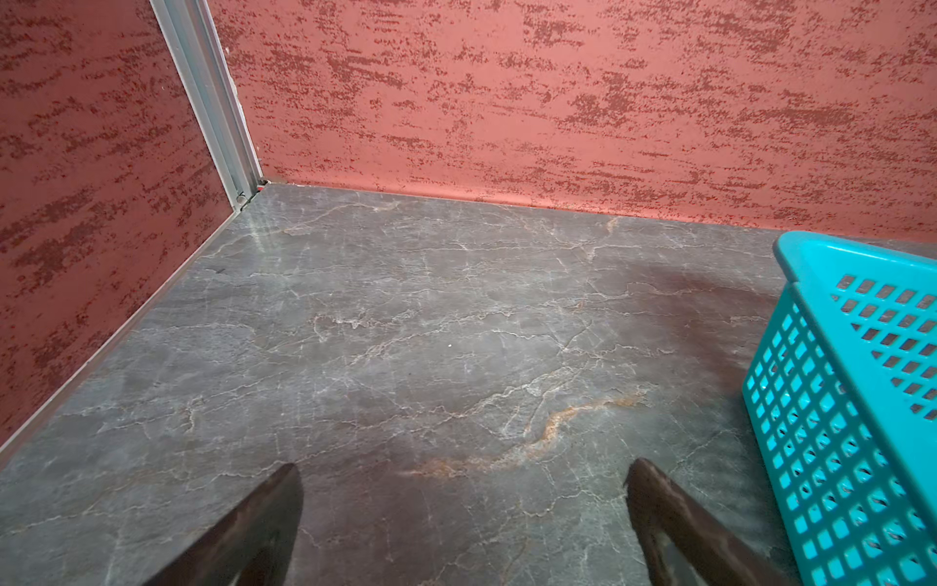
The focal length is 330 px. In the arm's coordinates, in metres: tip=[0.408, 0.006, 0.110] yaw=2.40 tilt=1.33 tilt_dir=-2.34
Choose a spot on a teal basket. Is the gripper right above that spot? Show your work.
Teal basket: at (850, 491)
Spot straight below the gripper: (446, 566)
Gap right in the picture ≈ 0.183 m
Gap up in the picture ≈ 0.017 m
Picture right, in the arm's axes = (cos(yaw), sin(yaw)) = (cos(2.40), sin(2.40)) = (-0.737, 0.675)
Picture up, in the arm's axes = (-sin(yaw), cos(yaw)) = (-0.675, -0.737)
Move = gap right * picture right + gap up * picture up = 0.183 * (-0.737, 0.675) + 0.017 * (-0.675, -0.737) = (-0.146, 0.111) m
Target = tip + move = (0.408, 0.006) + (-0.146, 0.111) = (0.262, 0.117) m
Length of the move = sqrt((-0.146)^2 + 0.111^2) = 0.183 m
Lined up (within 0.02 m)? 0.183 >= 0.02, so no
